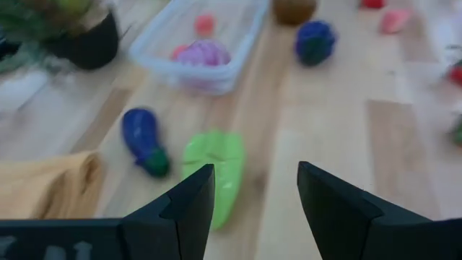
hand-frame displacement to the yellow cloth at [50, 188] = left 14.7 cm, down 4.3 cm and forward 5.2 cm
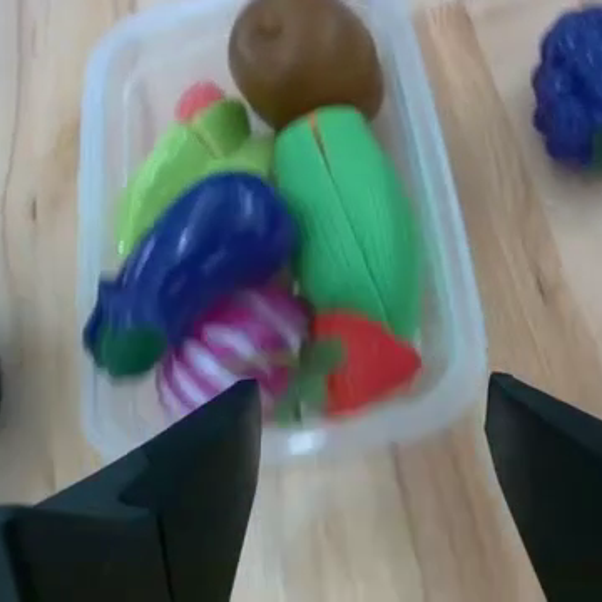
hand-frame displacement to the brown kiwi-like toy fruit = left 1.5 cm, up 6.9 cm and forward 9.7 cm
